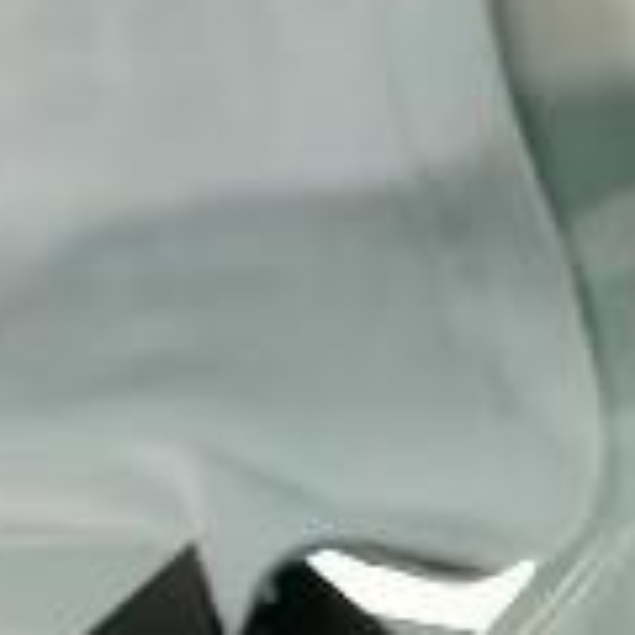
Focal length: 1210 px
what depth is the surface at <156, 198> at
[metres] Leave out the unit.
Answer: 0.218
Can you tell how far the surface at <600, 283> is from the camera? [metres] Leave out the unit.
Answer: 0.180
is the surface at <288, 113> further away than 0.082 m from cam
Yes or no?
Answer: yes
What is the depth value of the surface at <29, 193>? [metres] Leave out the unit.
Answer: 0.236
Which one's further back, the surface at <600, 209> or the surface at <140, 13>?
Answer: surface at <140, 13>
